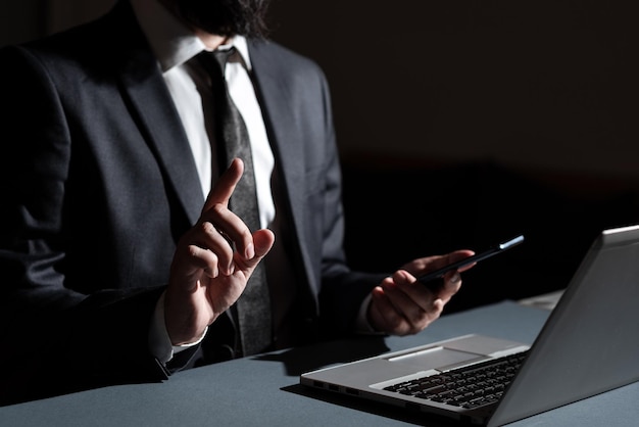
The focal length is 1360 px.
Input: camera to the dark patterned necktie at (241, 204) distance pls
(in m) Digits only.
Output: 1.966
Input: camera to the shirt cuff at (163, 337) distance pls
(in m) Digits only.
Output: 1.639
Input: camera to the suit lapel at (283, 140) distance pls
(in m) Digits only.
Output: 2.070
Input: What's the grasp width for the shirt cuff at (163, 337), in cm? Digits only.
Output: 7.2
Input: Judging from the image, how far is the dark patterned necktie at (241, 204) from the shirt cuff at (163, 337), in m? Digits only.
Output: 0.372
